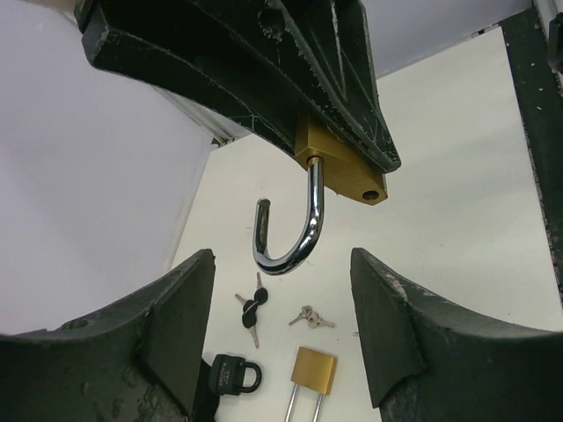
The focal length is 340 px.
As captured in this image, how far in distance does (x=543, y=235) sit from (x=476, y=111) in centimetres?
20.8

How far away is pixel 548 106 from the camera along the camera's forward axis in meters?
0.43

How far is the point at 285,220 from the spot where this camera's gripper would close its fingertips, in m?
0.47

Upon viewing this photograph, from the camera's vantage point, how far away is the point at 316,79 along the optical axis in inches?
4.88

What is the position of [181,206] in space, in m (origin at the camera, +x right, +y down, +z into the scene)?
(-0.262, -0.010, 0.852)

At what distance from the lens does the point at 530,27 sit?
0.51 metres

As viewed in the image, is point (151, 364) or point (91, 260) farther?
point (91, 260)

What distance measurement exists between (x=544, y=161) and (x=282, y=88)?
0.40 meters

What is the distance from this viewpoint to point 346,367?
1.391 ft

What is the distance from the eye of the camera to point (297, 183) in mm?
652

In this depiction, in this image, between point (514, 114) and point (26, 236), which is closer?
point (514, 114)

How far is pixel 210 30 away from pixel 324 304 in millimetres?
421

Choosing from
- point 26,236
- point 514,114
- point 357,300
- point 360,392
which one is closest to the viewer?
point 357,300

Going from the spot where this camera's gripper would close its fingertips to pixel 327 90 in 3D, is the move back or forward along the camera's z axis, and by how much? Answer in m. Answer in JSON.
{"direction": "back", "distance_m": 0.022}

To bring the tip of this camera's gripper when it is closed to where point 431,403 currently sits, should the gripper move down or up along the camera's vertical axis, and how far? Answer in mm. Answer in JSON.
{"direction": "down", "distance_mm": 21}

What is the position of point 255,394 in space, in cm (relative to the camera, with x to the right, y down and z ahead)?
(-4.5, 26.2, 48.6)

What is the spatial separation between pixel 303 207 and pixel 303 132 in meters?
0.47

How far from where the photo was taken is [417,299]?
0.09 meters

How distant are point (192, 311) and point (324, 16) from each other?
0.12 metres

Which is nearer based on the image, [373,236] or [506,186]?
[506,186]

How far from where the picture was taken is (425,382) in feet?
0.23

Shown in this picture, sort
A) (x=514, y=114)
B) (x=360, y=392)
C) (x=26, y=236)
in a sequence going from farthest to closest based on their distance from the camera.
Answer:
(x=26, y=236) > (x=514, y=114) > (x=360, y=392)

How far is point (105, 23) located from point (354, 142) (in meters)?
0.10

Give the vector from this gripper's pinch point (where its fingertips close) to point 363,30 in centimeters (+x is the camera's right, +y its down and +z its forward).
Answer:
(3.6, -9.9, 0.2)

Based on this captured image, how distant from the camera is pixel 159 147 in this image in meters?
0.83

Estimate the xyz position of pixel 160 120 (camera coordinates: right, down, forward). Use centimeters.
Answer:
(-31.3, -22.4, 84.7)

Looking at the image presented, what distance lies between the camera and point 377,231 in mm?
491
